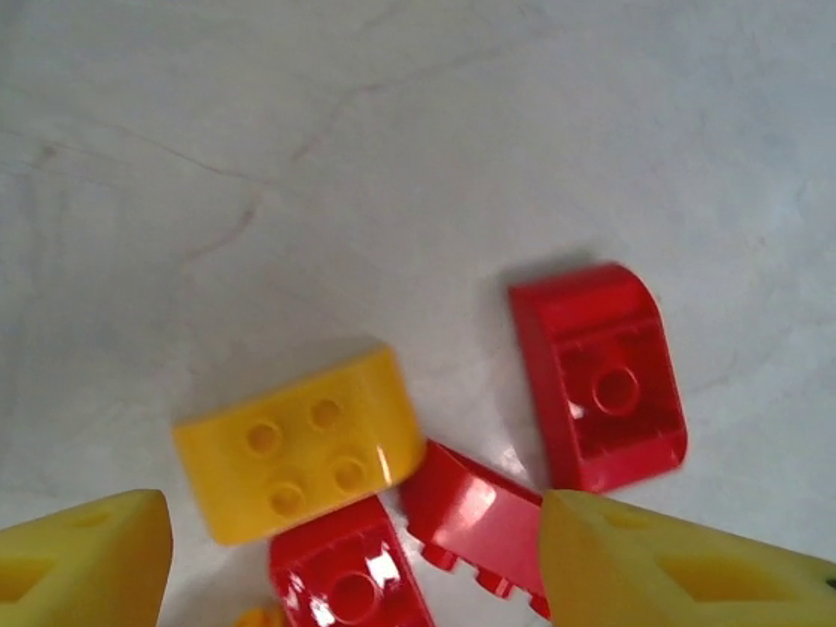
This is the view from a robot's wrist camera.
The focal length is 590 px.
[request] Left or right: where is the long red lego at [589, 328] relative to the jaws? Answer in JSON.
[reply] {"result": "right"}
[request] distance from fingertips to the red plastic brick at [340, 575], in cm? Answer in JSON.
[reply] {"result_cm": 5.7}
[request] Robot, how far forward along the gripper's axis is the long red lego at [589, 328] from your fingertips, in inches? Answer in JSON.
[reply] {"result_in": 2.6}
